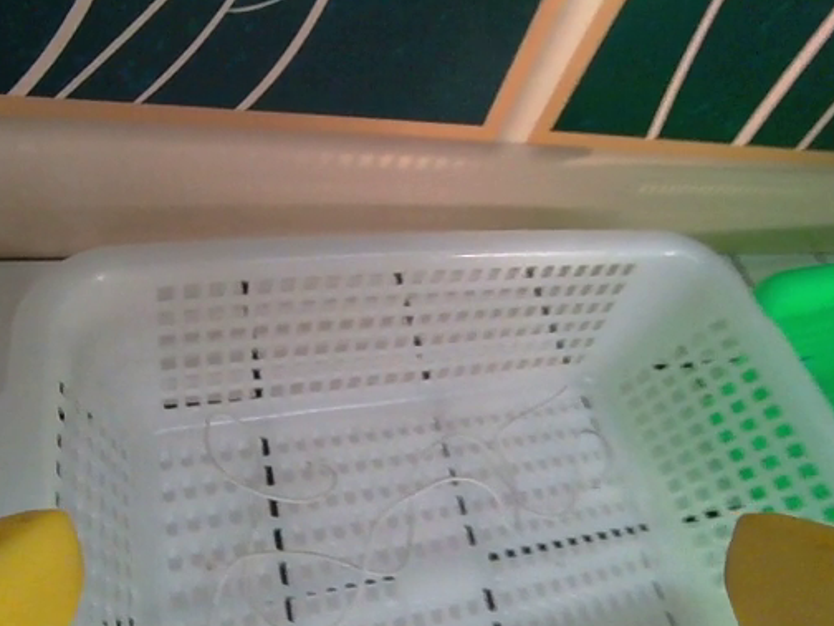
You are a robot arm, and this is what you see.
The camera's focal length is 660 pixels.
### Quick one: depth of the white basket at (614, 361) (cm)?
39.5 centimetres

### Which side would I find the white basket on relative to my fingers, left or right?
right

